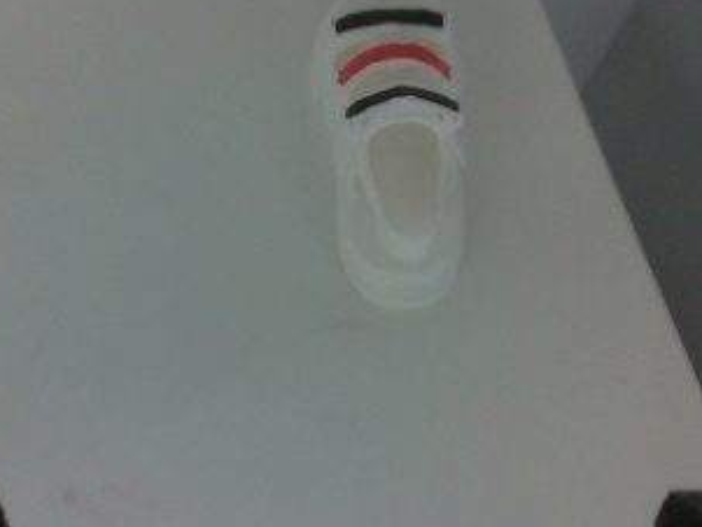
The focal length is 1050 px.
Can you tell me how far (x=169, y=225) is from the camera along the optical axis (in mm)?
405

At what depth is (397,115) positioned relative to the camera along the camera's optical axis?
1.228 feet

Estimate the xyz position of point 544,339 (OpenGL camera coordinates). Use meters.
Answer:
(0.071, -0.028, -0.397)

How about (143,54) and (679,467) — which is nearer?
(679,467)

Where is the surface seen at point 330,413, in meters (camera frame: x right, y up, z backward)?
(-0.008, -0.055, -0.385)

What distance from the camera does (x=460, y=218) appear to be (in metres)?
0.403

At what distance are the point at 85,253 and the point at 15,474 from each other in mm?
87

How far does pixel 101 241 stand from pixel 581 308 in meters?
0.184

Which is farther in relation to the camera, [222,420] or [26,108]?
[26,108]

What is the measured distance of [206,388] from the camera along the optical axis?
386 mm

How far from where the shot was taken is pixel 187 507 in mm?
373

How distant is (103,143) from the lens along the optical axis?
1.359 ft

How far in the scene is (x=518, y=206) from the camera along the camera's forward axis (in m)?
0.413

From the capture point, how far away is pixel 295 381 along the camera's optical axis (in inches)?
15.29

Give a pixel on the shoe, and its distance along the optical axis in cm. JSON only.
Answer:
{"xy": [399, 152], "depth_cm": 40.7}

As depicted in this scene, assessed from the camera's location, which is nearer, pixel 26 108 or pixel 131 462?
pixel 131 462

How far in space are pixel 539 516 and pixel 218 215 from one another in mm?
162

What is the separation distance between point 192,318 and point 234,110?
3.43 inches
